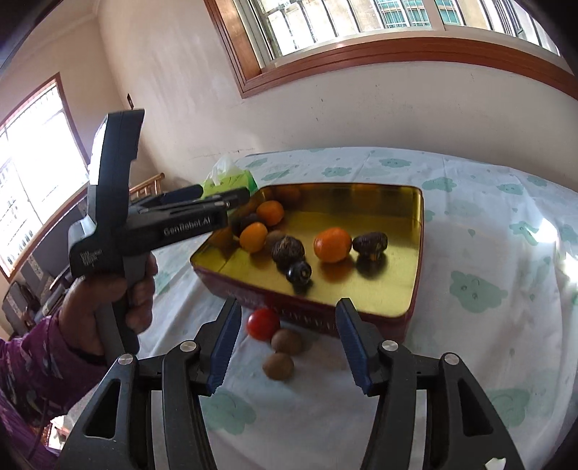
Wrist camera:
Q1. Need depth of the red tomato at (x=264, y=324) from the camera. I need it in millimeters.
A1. roughly 181 mm

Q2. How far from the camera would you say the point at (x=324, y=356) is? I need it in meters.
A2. roughly 0.165 m

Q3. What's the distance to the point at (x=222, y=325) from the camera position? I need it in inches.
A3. roughly 3.5 in

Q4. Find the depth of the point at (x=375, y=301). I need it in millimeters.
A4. roughly 189 mm

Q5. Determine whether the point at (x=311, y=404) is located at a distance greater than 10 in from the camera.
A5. no

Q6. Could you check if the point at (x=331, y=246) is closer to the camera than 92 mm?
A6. no

